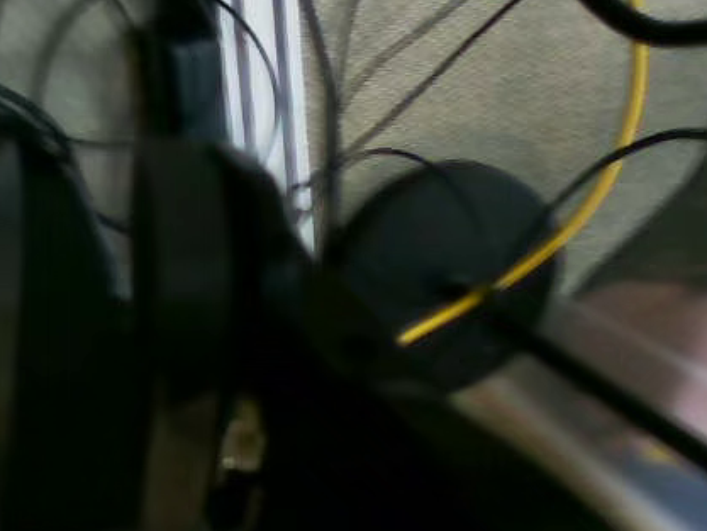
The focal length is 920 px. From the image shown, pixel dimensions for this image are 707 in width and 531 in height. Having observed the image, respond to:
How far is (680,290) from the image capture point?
86.9 cm

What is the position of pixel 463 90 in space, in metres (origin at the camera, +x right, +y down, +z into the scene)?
(0.080, -0.138, 0.776)

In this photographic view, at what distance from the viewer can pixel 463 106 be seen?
78.0 cm

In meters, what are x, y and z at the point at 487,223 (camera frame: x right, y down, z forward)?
(0.103, -0.035, 0.820)

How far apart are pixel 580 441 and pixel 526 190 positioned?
0.684ft

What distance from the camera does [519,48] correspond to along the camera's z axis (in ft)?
2.558

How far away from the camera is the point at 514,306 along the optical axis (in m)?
0.856

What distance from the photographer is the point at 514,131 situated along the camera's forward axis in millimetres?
803

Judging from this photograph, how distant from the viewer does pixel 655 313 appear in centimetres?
86.5

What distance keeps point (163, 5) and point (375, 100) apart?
197 mm

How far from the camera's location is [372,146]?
76.2cm

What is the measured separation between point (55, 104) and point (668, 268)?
54.5 cm

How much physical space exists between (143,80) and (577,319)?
451 millimetres

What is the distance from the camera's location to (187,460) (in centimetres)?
9.2

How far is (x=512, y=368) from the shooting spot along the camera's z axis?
0.885 meters

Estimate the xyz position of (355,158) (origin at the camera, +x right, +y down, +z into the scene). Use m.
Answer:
(-0.003, -0.085, 0.759)
